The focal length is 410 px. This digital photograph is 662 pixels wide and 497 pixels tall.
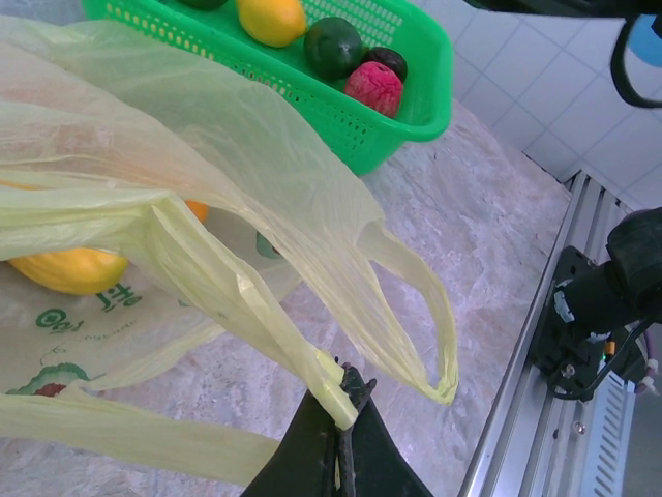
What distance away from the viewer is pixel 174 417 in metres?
0.248

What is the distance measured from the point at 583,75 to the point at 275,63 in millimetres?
498

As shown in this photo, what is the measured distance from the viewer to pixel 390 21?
0.499 m

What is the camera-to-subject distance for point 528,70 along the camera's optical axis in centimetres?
61.5

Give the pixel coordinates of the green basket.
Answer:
(404, 122)

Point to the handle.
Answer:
(259, 312)

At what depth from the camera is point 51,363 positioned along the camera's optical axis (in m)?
0.231

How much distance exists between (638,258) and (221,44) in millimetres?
388

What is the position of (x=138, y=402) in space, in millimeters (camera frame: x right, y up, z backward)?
(-117, -93, -246)

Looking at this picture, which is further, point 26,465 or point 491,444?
point 491,444

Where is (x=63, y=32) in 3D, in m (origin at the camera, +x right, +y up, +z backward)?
(-0.198, 0.162, -0.298)

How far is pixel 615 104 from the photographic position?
22.69 inches

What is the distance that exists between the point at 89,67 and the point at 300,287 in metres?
0.226

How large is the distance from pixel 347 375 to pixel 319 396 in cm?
1.2

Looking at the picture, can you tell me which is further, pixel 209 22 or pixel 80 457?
pixel 209 22

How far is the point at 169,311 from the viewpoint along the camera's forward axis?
27.0cm

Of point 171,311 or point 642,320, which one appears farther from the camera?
point 642,320

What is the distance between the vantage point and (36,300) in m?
0.253

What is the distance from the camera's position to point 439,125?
362 mm
